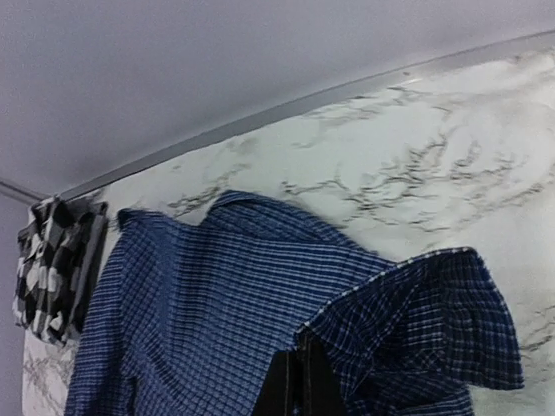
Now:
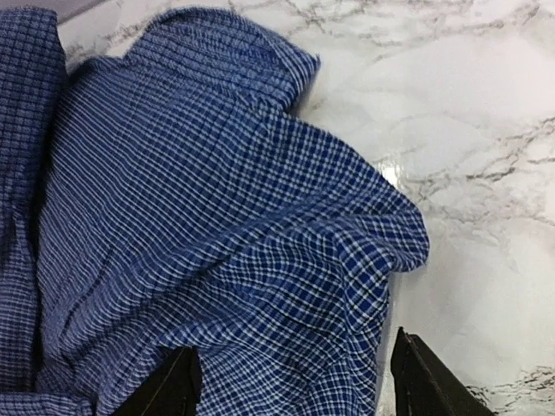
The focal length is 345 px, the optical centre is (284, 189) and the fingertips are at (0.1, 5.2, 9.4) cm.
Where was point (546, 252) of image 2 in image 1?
out of view
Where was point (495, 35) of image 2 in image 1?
[534, 202]
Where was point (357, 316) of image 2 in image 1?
out of view
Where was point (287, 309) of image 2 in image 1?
out of view
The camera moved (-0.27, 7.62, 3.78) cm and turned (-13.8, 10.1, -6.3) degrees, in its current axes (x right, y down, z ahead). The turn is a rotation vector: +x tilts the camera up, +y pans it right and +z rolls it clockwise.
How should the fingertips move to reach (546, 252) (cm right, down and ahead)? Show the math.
Same point in image 1: out of view, so can't triangulate
Depth: about 14.9 cm
Right of the camera: about 14.3 cm
Down from the camera: about 3.5 cm
Offset = (right, down, depth) - fingertips = (14.3, 3.5, 14.9) - (0.1, 5.2, 9.4) = (14.2, -1.7, 5.5) cm
Between the fingers? no
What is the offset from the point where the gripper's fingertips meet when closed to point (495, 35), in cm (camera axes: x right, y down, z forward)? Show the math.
Same point in image 1: (534, 202)
Lens distortion: too large to triangulate
Depth: about 18.1 cm
Right of the camera: about 13.8 cm
Down from the camera: about -10.1 cm
Offset = (right, down, depth) - fingertips = (13.8, -10.1, 18.1) - (0.1, 5.2, 9.4) = (13.7, -15.3, 8.7) cm
Between the fingers? no
